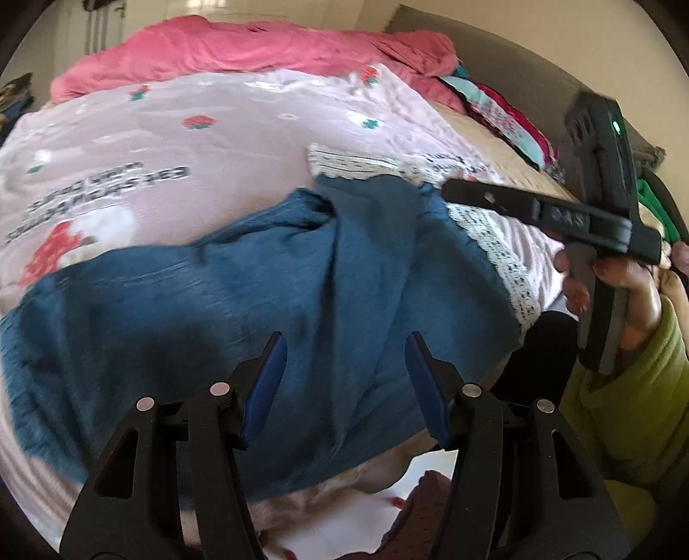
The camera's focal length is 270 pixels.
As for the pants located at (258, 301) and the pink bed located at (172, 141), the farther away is the pink bed.
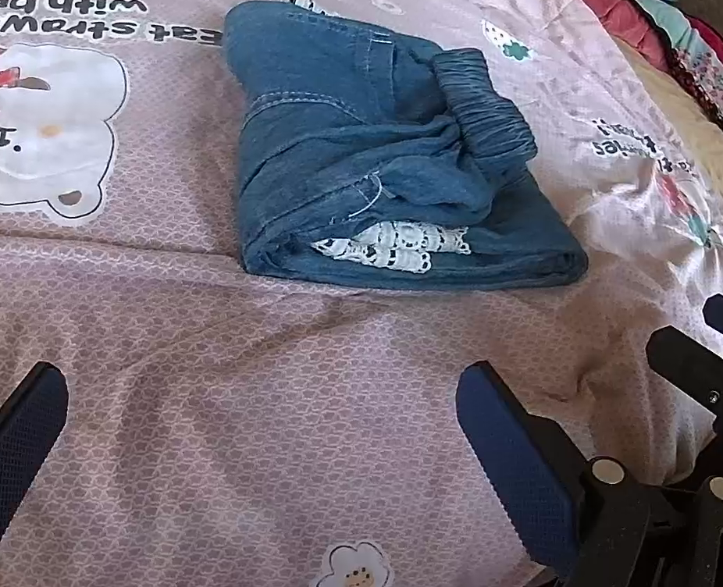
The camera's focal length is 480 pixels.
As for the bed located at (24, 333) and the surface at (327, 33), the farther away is the surface at (327, 33).
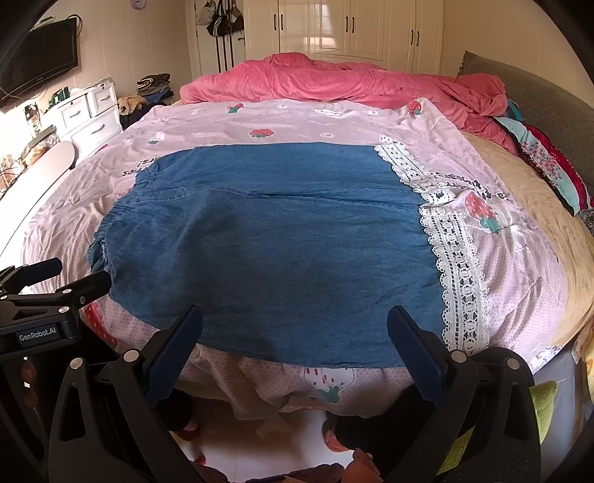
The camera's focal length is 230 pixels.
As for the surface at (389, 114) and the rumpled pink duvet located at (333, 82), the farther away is the rumpled pink duvet located at (333, 82).
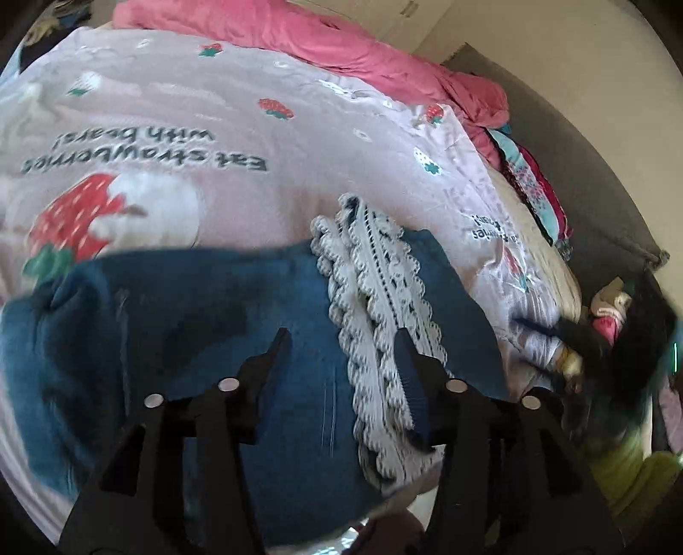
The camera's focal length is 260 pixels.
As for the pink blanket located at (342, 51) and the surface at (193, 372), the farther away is the pink blanket located at (342, 51).
